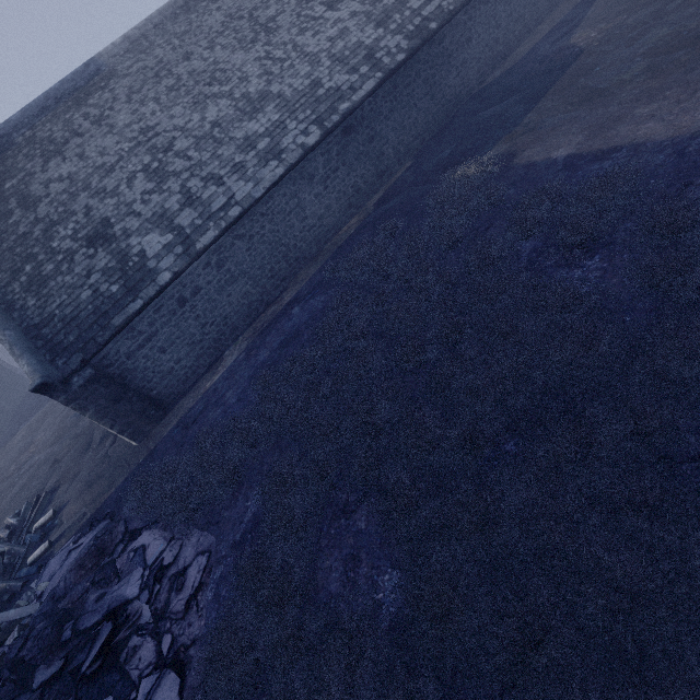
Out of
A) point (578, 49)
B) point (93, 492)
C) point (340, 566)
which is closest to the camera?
point (340, 566)

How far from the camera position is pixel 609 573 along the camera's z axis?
3123 millimetres

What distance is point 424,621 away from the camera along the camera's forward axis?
3793mm

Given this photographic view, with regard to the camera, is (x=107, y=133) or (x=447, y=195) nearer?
(x=447, y=195)

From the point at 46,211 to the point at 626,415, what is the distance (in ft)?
52.0

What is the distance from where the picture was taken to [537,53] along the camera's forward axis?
45.7ft

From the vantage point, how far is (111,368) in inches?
417

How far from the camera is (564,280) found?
5469mm

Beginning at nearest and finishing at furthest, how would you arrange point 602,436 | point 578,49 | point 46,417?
1. point 602,436
2. point 578,49
3. point 46,417

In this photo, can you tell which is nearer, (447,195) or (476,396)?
(476,396)

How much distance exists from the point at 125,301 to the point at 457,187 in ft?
33.5

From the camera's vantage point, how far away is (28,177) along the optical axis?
11.7m

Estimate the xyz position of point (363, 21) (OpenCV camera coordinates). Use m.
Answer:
(0.52, -12.52, 13.33)

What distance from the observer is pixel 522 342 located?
17.6 ft

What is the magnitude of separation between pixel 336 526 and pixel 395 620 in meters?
1.61

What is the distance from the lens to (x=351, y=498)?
5.61m

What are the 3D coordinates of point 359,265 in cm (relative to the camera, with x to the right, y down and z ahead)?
(26, -240, 992)

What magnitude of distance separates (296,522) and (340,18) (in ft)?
56.9

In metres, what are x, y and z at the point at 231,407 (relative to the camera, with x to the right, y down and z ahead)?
(-3.23, 1.57, 9.54)

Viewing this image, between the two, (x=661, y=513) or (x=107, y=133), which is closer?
(x=661, y=513)

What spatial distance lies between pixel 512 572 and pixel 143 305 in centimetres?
1102

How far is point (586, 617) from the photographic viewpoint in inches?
120

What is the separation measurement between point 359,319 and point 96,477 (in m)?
10.4
